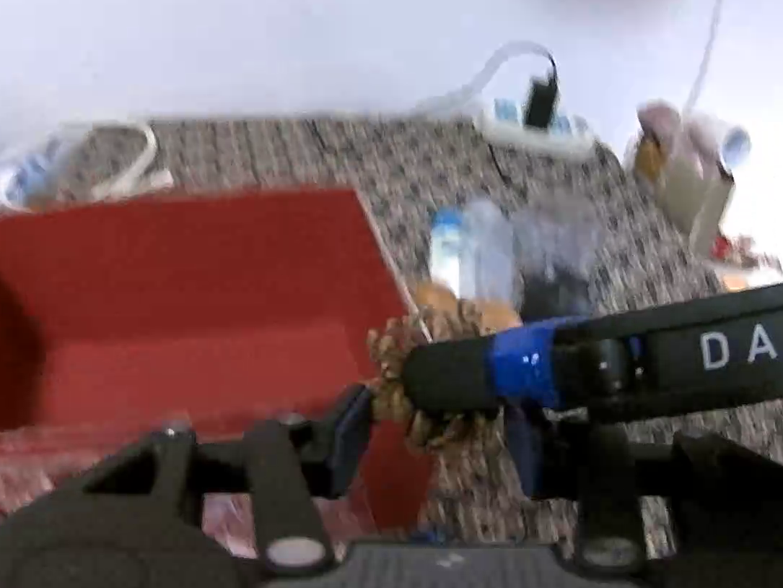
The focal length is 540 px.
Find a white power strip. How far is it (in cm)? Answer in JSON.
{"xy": [569, 137], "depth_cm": 76.2}
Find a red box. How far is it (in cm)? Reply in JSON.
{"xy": [68, 330], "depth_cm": 34.1}
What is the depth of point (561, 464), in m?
0.091
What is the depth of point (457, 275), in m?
0.474
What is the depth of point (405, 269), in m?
0.510
